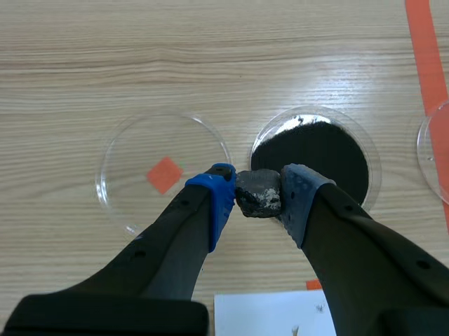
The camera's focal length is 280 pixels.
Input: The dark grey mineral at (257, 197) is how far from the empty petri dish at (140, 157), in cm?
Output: 9
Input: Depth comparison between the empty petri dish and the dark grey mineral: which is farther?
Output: empty petri dish
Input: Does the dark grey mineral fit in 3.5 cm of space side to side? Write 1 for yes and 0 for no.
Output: 1
